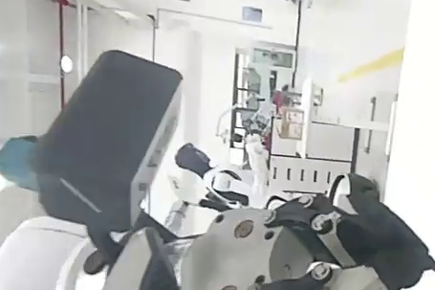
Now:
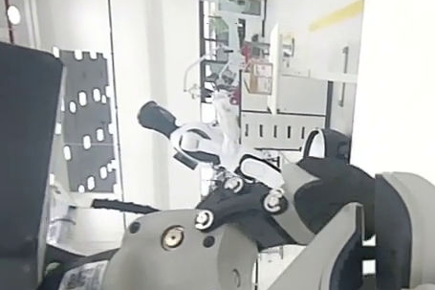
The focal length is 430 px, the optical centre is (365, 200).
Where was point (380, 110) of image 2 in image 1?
[417, 148]
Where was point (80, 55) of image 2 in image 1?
hidden
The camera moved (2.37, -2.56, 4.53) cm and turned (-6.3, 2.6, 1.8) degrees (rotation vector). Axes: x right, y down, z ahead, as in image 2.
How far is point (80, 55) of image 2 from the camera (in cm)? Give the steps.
Same point in image 1: hidden, so can't triangulate
Estimated depth: about 587.3 cm
